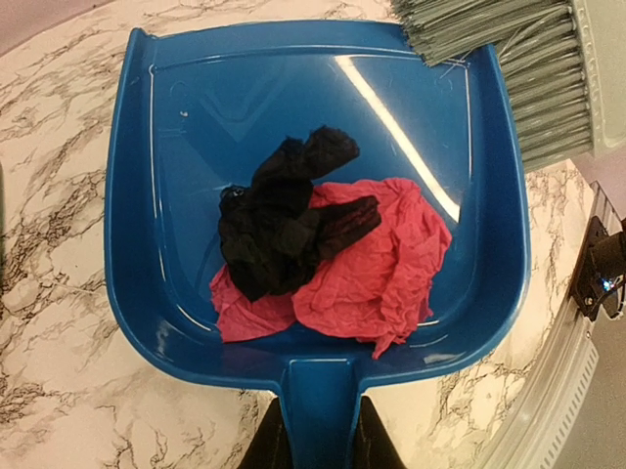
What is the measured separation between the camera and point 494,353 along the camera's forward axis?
28.3cm

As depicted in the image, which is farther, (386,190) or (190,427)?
(190,427)

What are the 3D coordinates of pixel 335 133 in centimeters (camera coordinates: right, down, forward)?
(0.4, -3.0, 8.9)

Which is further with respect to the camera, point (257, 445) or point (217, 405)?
point (217, 405)

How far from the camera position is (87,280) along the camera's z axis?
0.21 meters

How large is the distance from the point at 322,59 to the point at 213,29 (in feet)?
0.13

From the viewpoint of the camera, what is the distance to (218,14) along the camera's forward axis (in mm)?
350

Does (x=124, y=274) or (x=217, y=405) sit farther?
(x=217, y=405)

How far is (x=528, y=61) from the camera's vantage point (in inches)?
3.47

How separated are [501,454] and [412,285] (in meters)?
0.31

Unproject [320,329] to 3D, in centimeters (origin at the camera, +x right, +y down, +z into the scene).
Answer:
(0.0, 2.2, 8.1)

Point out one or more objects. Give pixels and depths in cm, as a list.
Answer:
- blue dustpan (156, 195): 9.5 cm

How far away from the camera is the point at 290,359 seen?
0.08m

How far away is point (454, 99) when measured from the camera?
3.76 inches

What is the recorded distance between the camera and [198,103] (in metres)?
0.10

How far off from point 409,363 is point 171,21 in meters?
0.45

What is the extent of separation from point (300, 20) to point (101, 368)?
24.5 cm

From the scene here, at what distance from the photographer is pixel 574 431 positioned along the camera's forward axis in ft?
0.92
